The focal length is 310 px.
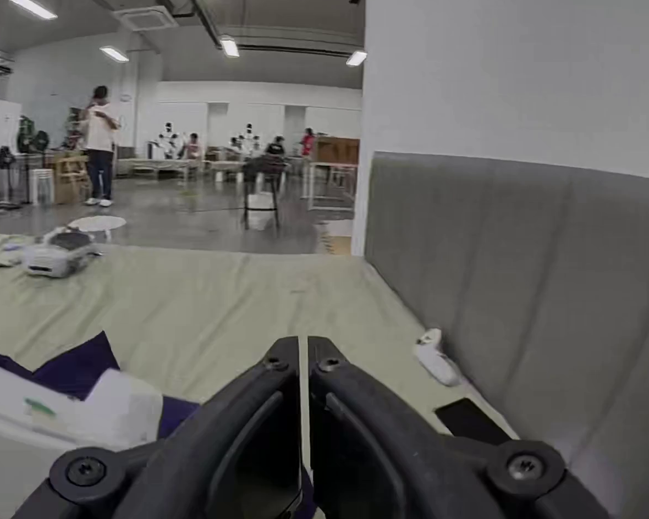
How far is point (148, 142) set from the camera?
226.43 inches

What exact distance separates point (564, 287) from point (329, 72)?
282.23 inches

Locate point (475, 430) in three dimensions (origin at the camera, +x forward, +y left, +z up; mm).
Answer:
(387, -218, -256)

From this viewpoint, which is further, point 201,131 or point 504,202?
point 201,131

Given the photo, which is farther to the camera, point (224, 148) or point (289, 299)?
point (224, 148)

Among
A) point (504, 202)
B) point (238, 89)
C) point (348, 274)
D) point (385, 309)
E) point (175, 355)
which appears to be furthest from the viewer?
point (238, 89)

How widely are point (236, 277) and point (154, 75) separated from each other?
23.532ft

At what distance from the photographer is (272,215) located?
319.1cm

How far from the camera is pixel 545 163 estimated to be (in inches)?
14.06

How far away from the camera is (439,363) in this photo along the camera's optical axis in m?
0.52

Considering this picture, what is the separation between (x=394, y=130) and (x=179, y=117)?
6.43m

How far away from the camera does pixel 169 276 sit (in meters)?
0.81

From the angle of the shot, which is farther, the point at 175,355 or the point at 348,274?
the point at 348,274

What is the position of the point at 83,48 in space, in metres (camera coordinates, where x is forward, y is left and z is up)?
(4.764, 5.872, 4.845)

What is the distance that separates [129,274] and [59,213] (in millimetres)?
3643

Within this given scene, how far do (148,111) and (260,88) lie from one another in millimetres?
2624

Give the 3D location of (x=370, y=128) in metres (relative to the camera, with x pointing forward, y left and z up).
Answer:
(1.269, -0.207, 0.564)

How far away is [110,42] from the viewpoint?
4970 millimetres

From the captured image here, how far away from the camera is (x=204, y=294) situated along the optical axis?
29.00 inches

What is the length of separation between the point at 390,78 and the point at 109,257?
116.5 centimetres

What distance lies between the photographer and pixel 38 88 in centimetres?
452.2

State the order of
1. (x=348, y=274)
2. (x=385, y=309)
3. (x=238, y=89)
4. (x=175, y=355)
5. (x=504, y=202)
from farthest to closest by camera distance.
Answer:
(x=238, y=89), (x=348, y=274), (x=385, y=309), (x=175, y=355), (x=504, y=202)

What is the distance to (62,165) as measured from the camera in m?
3.49
